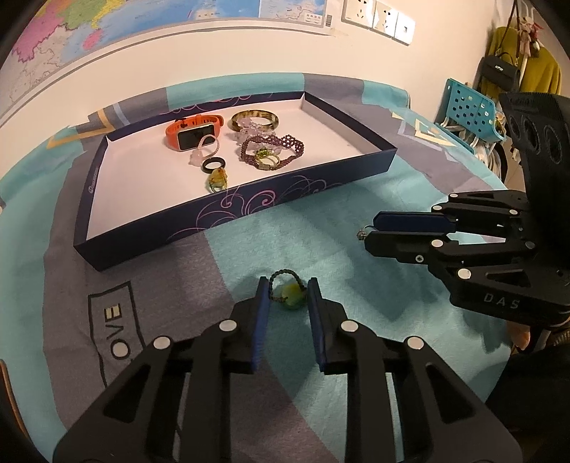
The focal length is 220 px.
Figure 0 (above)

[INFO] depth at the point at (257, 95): 26.4 centimetres.
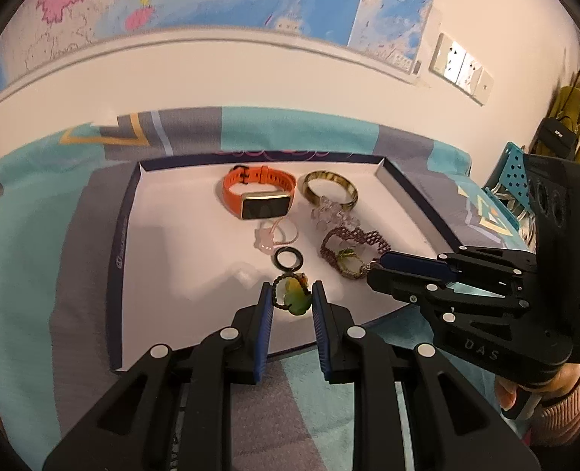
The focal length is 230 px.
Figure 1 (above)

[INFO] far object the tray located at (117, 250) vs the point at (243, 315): The tray located at (117, 250).
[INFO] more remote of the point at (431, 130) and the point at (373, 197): The point at (431, 130).
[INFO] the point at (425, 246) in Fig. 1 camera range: 22.5 centimetres.
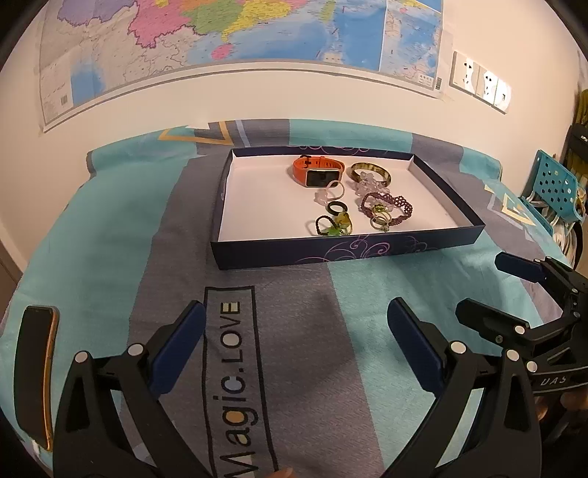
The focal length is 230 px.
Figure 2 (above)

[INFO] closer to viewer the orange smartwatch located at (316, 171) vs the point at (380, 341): The point at (380, 341).
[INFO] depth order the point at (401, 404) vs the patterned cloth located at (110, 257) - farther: The patterned cloth located at (110, 257).
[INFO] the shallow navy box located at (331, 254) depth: 18.4 centimetres.
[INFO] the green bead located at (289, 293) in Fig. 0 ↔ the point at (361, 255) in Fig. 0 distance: 6.1 centimetres.
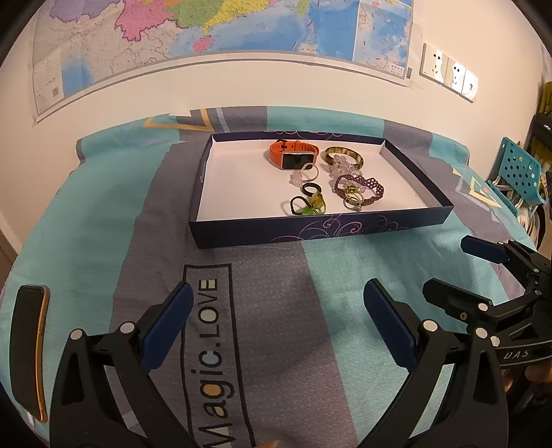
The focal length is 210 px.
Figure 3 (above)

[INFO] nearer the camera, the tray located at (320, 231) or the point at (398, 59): The tray located at (320, 231).
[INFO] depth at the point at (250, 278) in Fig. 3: 15.9 centimetres.
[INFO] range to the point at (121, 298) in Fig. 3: 12.9 centimetres.
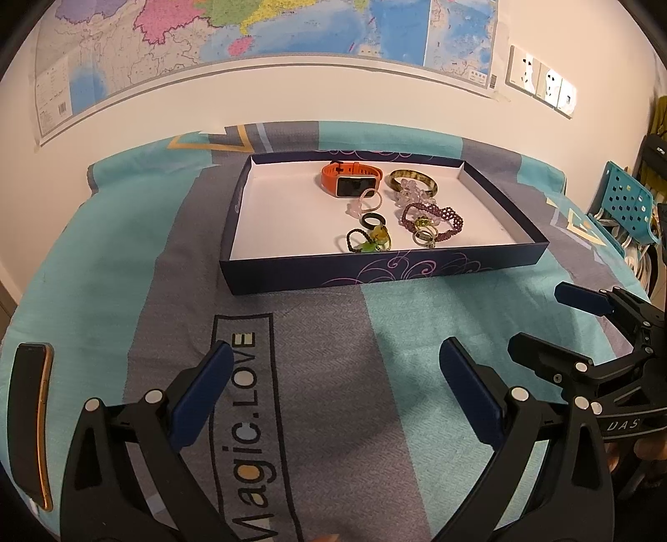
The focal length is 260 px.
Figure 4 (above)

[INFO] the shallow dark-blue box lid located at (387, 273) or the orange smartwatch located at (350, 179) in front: The shallow dark-blue box lid.
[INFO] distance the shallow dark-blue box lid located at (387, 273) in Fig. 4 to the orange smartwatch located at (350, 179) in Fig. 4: 11.7 centimetres.
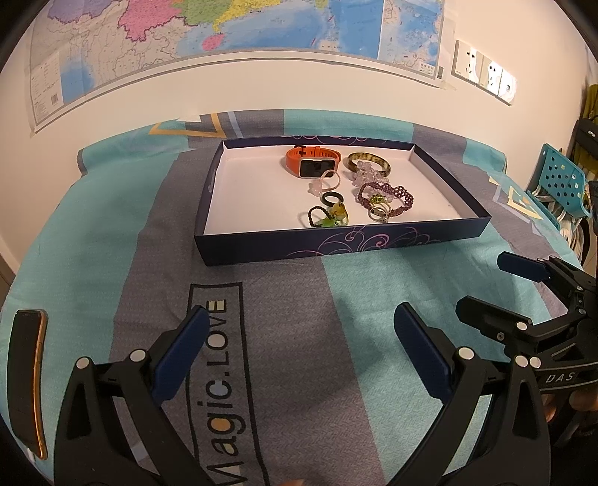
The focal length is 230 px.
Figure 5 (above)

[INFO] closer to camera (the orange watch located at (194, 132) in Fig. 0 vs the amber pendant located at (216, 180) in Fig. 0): The amber pendant.
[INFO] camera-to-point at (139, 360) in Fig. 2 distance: 5.4 centimetres.
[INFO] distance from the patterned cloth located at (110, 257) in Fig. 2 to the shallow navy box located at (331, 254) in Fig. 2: 21.9 centimetres.
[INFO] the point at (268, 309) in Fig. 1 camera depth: 10.1 centimetres.
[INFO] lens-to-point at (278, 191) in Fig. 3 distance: 23.6 centimetres.
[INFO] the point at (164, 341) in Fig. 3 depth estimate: 6.8 centimetres.
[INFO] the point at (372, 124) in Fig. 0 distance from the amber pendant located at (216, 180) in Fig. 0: 27.5 centimetres.
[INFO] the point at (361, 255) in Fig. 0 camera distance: 15.0 centimetres.
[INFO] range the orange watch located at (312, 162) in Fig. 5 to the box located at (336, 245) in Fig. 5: 11.7 centimetres.
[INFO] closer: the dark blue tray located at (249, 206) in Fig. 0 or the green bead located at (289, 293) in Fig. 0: The green bead.
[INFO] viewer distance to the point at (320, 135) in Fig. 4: 34.4 centimetres.
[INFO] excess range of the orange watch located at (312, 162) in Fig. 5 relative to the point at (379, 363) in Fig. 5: 12.3 centimetres.
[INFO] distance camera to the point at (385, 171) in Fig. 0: 22.0 centimetres.
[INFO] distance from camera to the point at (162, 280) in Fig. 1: 14.2 centimetres.
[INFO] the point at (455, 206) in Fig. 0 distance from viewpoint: 12.0 centimetres.
